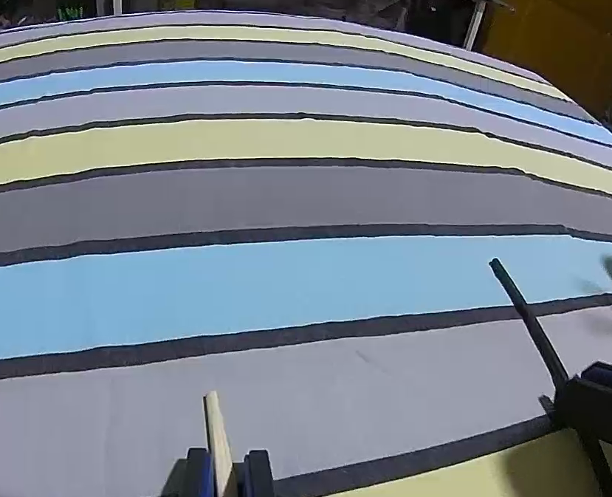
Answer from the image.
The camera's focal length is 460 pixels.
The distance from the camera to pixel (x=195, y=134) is 23.7cm.
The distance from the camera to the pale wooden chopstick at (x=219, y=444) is 11.9cm.
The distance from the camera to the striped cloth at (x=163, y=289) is 15.7cm.
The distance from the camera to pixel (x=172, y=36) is 36.3cm.
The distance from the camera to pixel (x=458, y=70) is 45.0cm.
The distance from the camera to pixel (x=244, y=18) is 43.1cm.
